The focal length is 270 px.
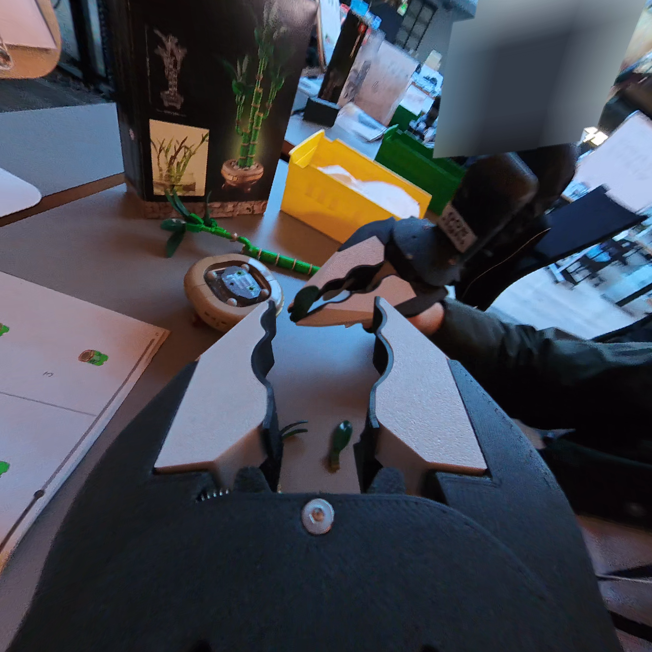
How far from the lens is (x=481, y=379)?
37.3cm

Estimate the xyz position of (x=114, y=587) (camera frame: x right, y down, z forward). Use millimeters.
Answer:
(-33, 40, 42)

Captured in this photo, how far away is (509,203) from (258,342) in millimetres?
183

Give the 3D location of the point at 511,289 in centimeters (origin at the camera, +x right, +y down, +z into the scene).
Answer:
(188.4, -37.0, 277.3)

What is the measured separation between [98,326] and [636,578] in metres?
0.533

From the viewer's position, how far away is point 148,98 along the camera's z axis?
0.275 metres

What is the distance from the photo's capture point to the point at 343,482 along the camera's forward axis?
0.869 feet

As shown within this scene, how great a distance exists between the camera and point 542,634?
0.038 meters

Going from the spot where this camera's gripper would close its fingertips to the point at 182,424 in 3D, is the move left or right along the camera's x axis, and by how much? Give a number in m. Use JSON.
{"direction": "left", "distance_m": 0.037}

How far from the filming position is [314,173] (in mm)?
447

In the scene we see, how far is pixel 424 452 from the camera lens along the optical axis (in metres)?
0.064

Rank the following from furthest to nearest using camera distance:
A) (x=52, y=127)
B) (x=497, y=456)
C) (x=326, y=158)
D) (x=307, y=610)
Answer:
(x=326, y=158), (x=52, y=127), (x=497, y=456), (x=307, y=610)

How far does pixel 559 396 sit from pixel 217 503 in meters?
0.444

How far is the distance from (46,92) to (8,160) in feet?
6.949

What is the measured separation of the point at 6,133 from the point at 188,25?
0.991 ft

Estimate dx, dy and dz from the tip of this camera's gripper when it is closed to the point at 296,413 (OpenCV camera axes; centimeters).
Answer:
(-3.0, 10.6, 13.5)

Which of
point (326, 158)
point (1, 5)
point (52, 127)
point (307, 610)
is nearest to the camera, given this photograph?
point (307, 610)

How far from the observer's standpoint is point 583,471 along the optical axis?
0.993 feet

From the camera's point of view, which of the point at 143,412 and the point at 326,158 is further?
the point at 326,158

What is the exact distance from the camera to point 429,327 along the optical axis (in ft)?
1.070

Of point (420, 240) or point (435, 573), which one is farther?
point (420, 240)

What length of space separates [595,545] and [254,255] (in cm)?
51.1

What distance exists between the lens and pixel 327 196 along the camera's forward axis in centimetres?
47.2

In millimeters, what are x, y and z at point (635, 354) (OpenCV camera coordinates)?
(367, 33, 324)

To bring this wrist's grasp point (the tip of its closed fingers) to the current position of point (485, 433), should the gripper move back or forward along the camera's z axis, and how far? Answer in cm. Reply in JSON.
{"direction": "back", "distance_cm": 8.4}

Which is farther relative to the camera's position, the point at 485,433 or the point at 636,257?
the point at 636,257

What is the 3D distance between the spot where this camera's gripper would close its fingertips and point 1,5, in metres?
0.352
